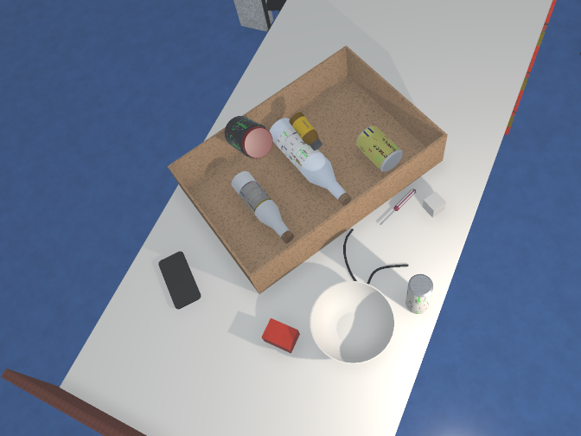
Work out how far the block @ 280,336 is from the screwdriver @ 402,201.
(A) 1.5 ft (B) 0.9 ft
A
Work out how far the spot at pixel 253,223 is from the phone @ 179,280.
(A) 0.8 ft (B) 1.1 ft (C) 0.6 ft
A
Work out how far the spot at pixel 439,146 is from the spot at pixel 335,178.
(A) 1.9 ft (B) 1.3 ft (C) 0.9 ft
C
